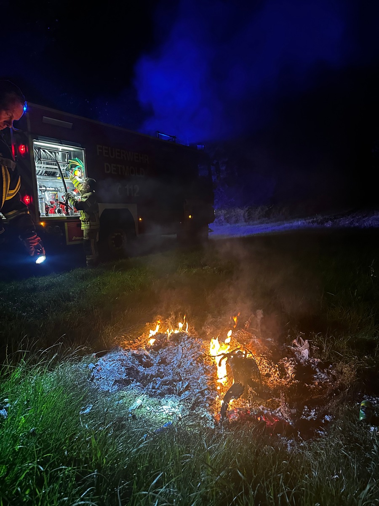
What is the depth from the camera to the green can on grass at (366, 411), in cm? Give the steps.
Edges: (368, 400), (365, 422)
True size across the view ≈ 17.7 cm
Size in pixels = √((368 - 365)² + (422 - 400)²) = 22 px
Focal length ≈ 290 px
Depth = focal length · true size / size in pixels = 290 · 17.7 / 22 = 233.3 cm
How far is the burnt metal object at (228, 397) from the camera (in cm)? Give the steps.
Edges: (244, 385), (220, 420)
True size across the view ≈ 36.4 cm
Size in pixels = √((244 - 220)² + (420 - 385)²) = 42 px
Depth = focal length · true size / size in pixels = 290 · 36.4 / 42 = 251.3 cm
